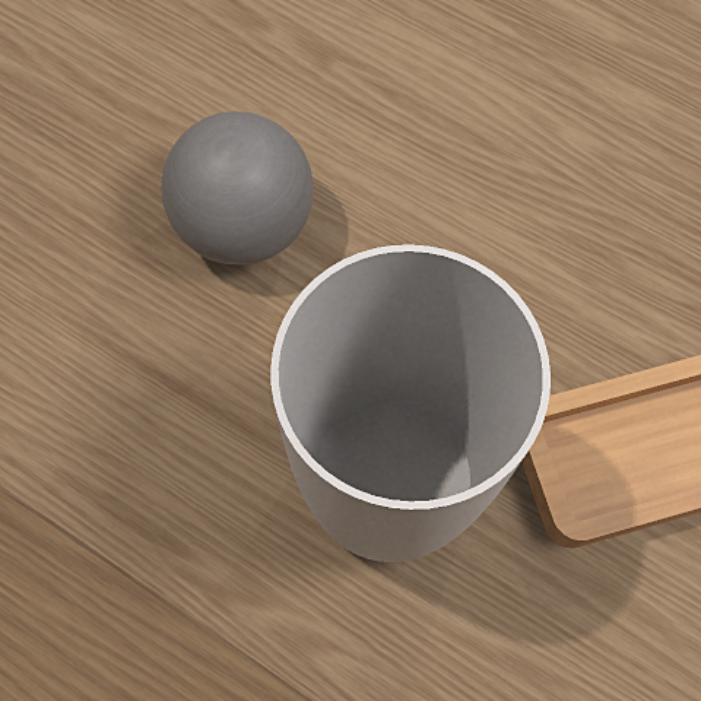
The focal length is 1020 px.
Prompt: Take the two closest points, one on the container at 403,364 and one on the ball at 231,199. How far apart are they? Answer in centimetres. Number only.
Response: 7.2

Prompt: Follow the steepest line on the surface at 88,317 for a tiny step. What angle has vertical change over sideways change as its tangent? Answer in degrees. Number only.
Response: 0

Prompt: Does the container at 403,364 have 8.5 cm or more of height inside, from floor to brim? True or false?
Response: true

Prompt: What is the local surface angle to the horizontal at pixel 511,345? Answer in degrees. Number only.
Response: 90

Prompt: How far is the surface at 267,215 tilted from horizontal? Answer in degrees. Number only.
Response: 56

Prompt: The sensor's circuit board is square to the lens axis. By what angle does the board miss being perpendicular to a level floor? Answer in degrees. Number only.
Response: 70

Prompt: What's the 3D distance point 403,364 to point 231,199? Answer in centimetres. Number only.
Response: 10.5

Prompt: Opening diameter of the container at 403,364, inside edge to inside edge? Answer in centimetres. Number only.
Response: 8.6

